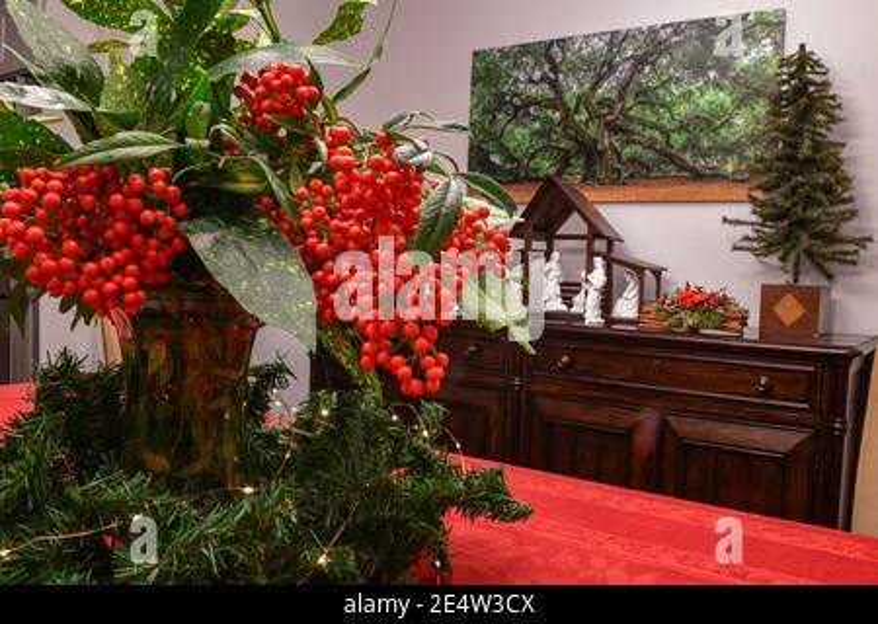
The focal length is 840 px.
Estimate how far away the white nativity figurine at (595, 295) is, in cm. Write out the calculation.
Endpoints: (597, 256), (593, 325)
Physical size ≈ 23.5 cm
Apparent size = sqrt((597 - 593)^2 + (325 - 256)^2) = 69 px
Depth = focal length * physical size / apparent size = 840 * 23.5 / 69 = 286.1 cm
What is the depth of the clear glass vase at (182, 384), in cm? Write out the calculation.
Endpoints: (189, 282), (189, 483)
Physical size ≈ 17.7 cm
Apparent size = 483 - 282 = 201 px
Depth = focal length * physical size / apparent size = 840 * 17.7 / 201 = 74.0 cm
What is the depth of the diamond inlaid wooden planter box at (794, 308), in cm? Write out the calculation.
Endpoints: (758, 310), (829, 310)
Physical size ≈ 21.9 cm
Apparent size = 829 - 758 = 71 px
Depth = focal length * physical size / apparent size = 840 * 21.9 / 71 = 259.1 cm
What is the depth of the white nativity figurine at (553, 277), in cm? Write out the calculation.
Endpoints: (553, 250), (562, 311)
Physical size ≈ 22.6 cm
Apparent size = sqrt((562 - 553)^2 + (311 - 250)^2) = 62 px
Depth = focal length * physical size / apparent size = 840 * 22.6 / 62 = 306.2 cm
